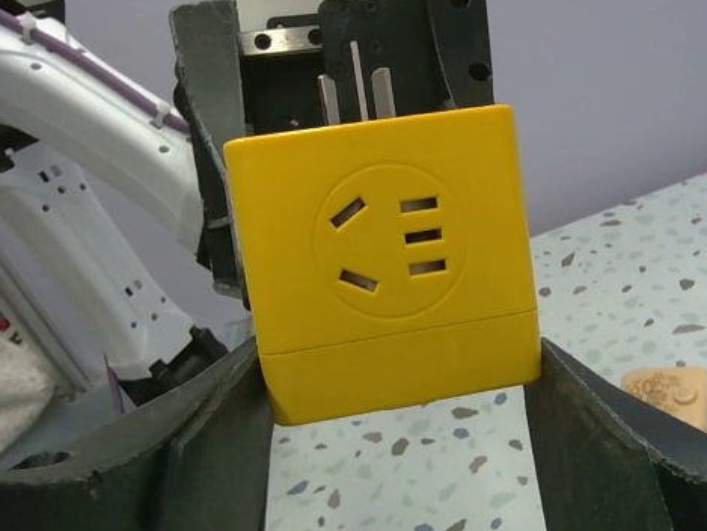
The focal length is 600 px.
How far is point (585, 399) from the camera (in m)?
0.100
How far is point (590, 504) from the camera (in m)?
0.096
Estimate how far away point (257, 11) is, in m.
0.227
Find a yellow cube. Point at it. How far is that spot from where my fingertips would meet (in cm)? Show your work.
Where the fingertips would meet: at (402, 350), depth ≈ 14.9 cm
Yellow cube: at (385, 243), depth ≈ 11.6 cm
Forward = object depth - fingertip depth = 11.6 - 14.9 = -3.3 cm
Right of the fingertips ≈ -0.3 cm
Down from the fingertips ≈ -2.5 cm
Straight-line distance = √(forward² + right² + down²) = √((-3.3)² + (-0.3)² + (-2.5)²) = 4.2 cm
